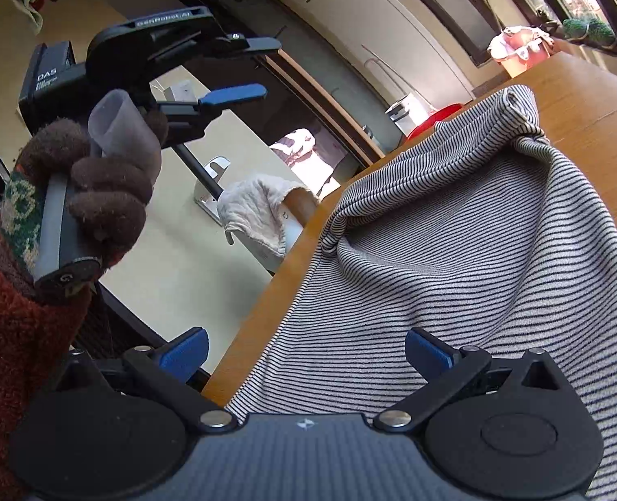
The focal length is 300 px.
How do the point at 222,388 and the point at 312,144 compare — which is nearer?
the point at 222,388

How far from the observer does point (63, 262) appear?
116 mm

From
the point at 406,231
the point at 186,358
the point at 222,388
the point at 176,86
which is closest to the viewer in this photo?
the point at 186,358

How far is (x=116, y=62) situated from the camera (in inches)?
5.03

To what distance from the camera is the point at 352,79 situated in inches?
89.59

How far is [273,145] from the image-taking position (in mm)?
2064

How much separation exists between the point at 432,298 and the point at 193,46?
22.8cm

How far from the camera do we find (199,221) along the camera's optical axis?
81.9 centimetres

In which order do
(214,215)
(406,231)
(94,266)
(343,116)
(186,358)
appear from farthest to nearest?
(343,116), (214,215), (406,231), (94,266), (186,358)

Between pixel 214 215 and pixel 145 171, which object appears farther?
pixel 214 215

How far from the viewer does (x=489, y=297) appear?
149mm

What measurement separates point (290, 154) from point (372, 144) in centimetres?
59.0

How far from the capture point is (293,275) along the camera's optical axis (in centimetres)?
45.6

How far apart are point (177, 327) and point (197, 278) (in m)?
0.143

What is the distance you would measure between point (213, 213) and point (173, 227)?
12.6cm

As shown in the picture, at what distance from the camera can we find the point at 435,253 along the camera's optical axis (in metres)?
0.223

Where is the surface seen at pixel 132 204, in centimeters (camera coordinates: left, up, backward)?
(9.4, 2.5, -14.3)

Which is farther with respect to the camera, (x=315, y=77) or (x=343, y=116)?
(x=315, y=77)

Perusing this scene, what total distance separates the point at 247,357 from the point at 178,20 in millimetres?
360

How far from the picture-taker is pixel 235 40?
0.558 feet

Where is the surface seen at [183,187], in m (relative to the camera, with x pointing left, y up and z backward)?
(0.362, 0.184, -0.820)

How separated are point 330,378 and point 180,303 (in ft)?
1.980

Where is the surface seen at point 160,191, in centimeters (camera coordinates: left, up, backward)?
(41.4, 16.8, -77.2)
